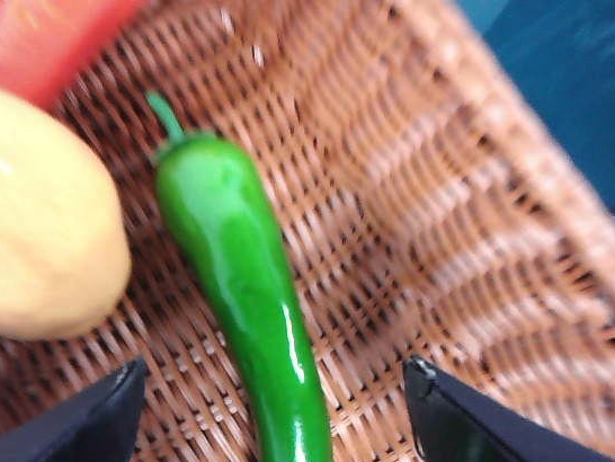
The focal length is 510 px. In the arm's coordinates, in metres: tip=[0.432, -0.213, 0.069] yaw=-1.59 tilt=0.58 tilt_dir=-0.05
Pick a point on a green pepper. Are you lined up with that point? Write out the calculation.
Green pepper: at (251, 339)
Spot straight below the gripper: (275, 375)
Offset right in the image ≈ -0.007 m
Offset up in the image ≈ 0.010 m
Image right, in the arm's axes = (cos(yaw), sin(yaw)) = (cos(-1.59), sin(-1.59)) = (-0.019, -1.000)
Image up, in the arm's axes = (-sin(yaw), cos(yaw)) = (1.000, -0.019)
Move = offset right · image right + offset up · image up = -0.007 · (-0.019, -1.000) + 0.010 · (1.000, -0.019) = (0.010, 0.007) m
New position = tip + move = (0.432, -0.213) + (0.010, 0.007) = (0.442, -0.206) m
Distance to move = √(0.010² + 0.007²) = 0.012 m
Lined up (within 0.02 m)? 0.012 < 0.02, so yes
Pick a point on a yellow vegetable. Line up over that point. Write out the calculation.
Yellow vegetable: at (3, 215)
Spot straight below the gripper: (275, 375)
Offset right in the image ≈ -0.067 m
Offset up in the image ≈ 0.038 m
Image right, in the arm's axes = (cos(yaw), sin(yaw)) = (cos(-1.59), sin(-1.59)) = (-0.019, -1.000)
Image up, in the arm's axes = (-sin(yaw), cos(yaw)) = (1.000, -0.019)
Move = offset right · image right + offset up · image up = -0.067 · (-0.019, -1.000) + 0.038 · (1.000, -0.019) = (0.039, 0.066) m
New position = tip + move = (0.432, -0.213) + (0.039, 0.066) = (0.471, -0.147) m
Distance to move = √(0.039² + 0.066²) = 0.077 m
Lined up to begin with (within 0.02 m)? 0.077 ≥ 0.02, so no
